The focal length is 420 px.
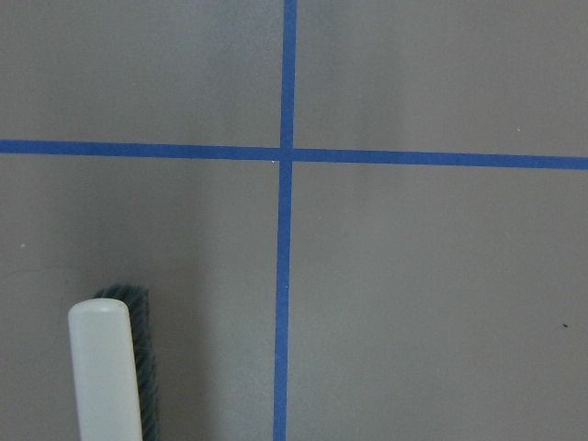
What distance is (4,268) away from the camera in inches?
12.46

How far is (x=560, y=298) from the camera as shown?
0.34 metres

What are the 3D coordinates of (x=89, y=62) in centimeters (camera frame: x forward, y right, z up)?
(31.5, -15.3, 11.6)

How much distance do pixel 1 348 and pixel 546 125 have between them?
456 millimetres

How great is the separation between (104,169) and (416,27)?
0.863ft

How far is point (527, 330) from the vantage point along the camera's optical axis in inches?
13.50

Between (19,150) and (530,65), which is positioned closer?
(19,150)

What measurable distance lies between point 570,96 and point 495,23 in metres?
0.08

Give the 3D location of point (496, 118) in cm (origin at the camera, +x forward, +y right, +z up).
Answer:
(33.6, 15.9, 8.0)

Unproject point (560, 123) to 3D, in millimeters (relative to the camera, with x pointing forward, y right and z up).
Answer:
(340, 213, 77)

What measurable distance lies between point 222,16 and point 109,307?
22.4 cm

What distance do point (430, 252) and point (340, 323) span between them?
0.09 metres

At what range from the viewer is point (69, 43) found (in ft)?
1.03

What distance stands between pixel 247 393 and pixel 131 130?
0.22 metres

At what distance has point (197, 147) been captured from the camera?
322 mm

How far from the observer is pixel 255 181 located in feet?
1.07

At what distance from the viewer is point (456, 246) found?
13.28 inches

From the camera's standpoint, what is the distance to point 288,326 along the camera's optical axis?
0.33 metres

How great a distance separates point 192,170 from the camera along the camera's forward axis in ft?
1.06
